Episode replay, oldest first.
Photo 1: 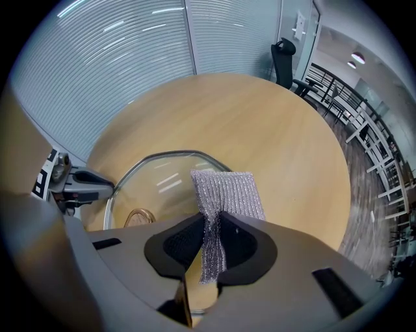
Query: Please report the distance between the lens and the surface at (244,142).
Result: ~19.9 cm
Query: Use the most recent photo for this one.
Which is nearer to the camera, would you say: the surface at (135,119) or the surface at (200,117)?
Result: the surface at (200,117)
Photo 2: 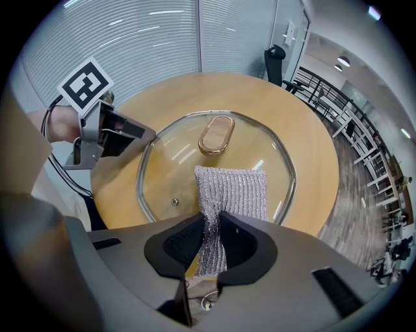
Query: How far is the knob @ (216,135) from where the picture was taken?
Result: ~11.6 cm
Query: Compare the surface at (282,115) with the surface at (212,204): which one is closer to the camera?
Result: the surface at (212,204)
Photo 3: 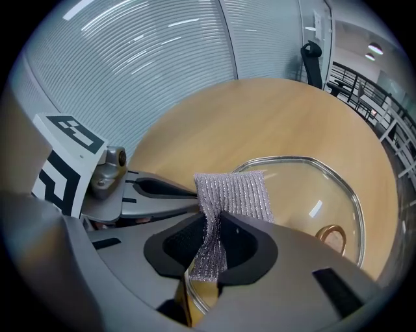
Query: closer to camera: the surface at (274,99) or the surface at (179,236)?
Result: the surface at (179,236)
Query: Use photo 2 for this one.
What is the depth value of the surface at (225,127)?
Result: ~12.4 cm
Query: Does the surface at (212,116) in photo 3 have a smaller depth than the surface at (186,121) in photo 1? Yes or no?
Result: no
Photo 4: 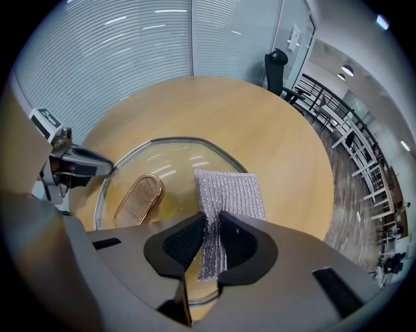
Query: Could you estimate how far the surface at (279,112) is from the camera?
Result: ~31.1 cm
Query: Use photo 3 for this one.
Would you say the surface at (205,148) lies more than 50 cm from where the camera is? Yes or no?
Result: no
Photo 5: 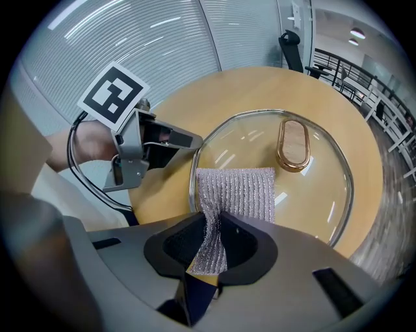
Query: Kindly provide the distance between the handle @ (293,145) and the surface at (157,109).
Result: ~62.1 cm
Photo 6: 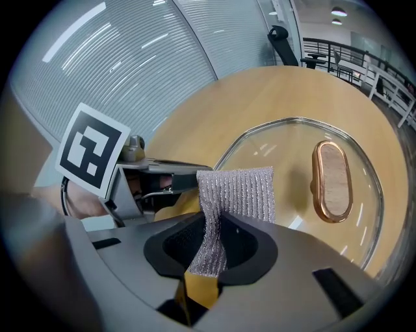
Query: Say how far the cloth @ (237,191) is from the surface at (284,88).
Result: ~37.4 cm
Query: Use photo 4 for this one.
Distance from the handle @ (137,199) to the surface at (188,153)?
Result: ~13.0 cm
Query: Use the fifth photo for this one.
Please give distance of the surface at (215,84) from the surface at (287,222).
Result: ~56.6 cm
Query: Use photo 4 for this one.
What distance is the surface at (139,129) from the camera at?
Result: ~23.5 cm
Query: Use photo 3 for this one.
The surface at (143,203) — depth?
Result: ~7.8 cm
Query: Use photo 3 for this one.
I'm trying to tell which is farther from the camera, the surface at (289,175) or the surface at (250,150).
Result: the surface at (250,150)
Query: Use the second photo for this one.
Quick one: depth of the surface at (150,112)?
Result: ~27.9 cm
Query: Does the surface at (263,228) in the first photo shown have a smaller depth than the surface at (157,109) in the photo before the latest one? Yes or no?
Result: yes
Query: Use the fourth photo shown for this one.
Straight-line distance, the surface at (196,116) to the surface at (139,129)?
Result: ~17.0 cm
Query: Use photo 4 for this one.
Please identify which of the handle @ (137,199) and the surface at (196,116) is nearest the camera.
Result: the handle @ (137,199)
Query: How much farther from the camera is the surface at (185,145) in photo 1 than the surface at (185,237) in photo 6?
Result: 13.9 cm
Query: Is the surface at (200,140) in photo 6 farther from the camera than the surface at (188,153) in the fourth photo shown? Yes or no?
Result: yes
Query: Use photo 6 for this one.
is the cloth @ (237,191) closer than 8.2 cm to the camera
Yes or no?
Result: no
